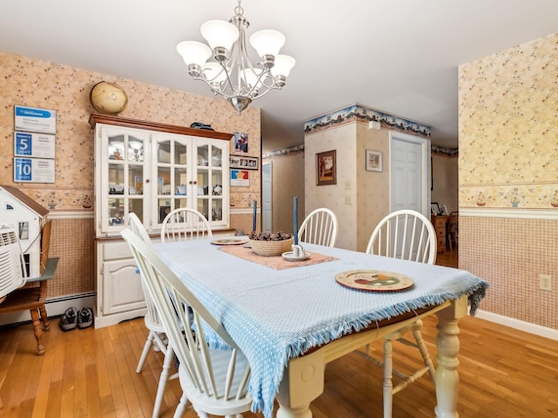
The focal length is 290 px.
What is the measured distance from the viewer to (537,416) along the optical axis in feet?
4.24

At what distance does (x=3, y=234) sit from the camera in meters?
1.39

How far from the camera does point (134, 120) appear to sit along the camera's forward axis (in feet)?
8.14

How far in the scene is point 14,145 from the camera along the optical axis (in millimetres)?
2398

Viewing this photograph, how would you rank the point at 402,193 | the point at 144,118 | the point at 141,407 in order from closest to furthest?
the point at 141,407
the point at 144,118
the point at 402,193

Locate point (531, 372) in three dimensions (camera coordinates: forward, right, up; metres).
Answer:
(1.62, 1.44, -0.93)

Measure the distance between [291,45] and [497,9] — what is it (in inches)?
52.3

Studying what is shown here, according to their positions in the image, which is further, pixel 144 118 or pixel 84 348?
pixel 144 118

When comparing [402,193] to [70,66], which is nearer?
[70,66]

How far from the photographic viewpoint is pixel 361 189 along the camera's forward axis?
3.53 metres

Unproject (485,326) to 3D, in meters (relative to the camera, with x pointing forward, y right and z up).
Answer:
(2.22, 1.61, -0.92)

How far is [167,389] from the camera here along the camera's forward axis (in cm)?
155

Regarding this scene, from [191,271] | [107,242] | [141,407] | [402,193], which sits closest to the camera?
[191,271]

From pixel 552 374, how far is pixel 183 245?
2.28 metres

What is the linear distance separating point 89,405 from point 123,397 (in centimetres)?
15

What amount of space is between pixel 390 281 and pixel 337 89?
8.35 feet

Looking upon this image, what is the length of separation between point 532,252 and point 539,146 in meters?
0.79

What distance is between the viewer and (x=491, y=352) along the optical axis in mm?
1847

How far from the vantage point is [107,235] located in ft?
7.98

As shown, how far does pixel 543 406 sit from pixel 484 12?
87.6 inches

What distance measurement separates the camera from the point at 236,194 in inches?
139

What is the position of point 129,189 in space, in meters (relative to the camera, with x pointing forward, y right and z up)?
(2.55, -1.28, 0.16)
